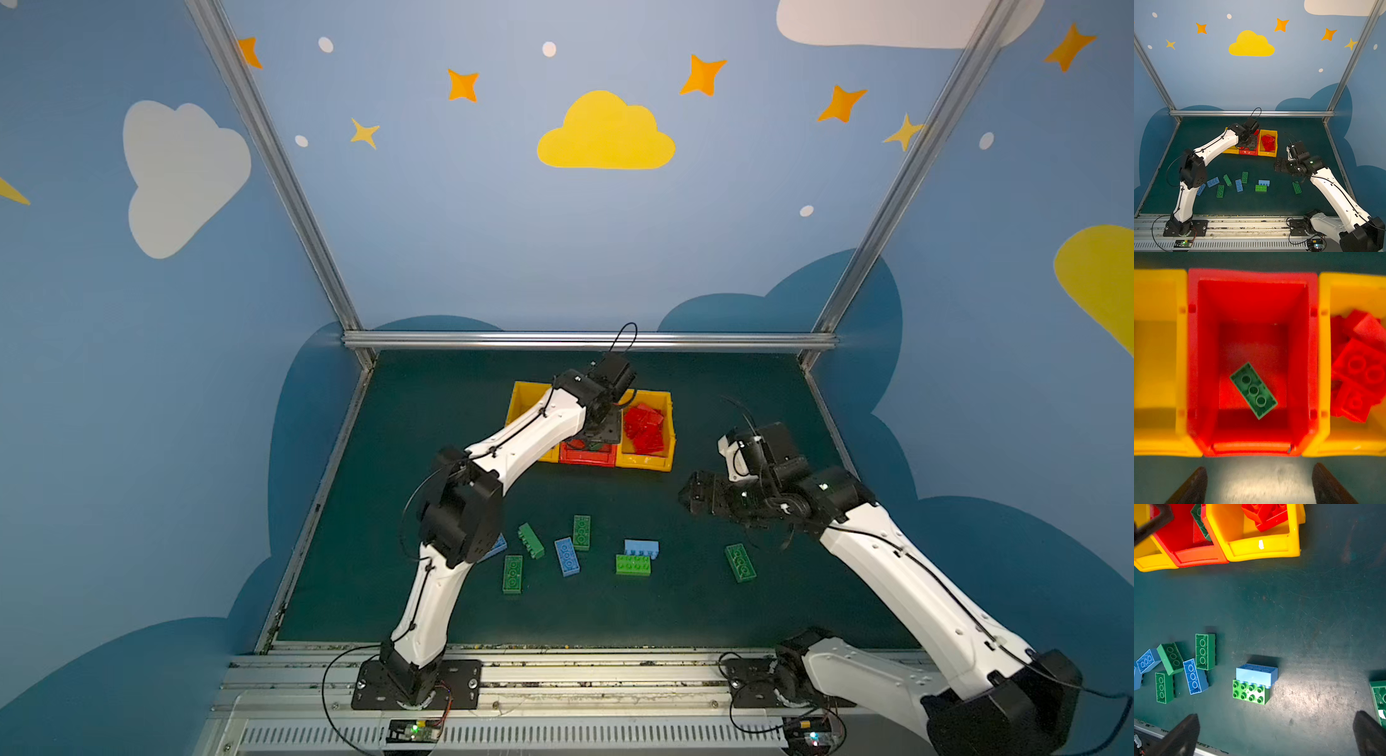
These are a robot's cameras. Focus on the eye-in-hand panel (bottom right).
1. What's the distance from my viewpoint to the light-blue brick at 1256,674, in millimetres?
Roughly 244 mm from the viewpoint.
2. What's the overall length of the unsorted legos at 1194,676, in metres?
It's 0.066 m long.
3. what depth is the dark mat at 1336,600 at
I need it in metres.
It's about 0.225 m away.
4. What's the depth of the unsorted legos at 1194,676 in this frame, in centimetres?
31.0 cm.
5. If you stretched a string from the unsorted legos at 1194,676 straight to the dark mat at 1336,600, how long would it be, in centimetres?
About 28.6 cm apart.
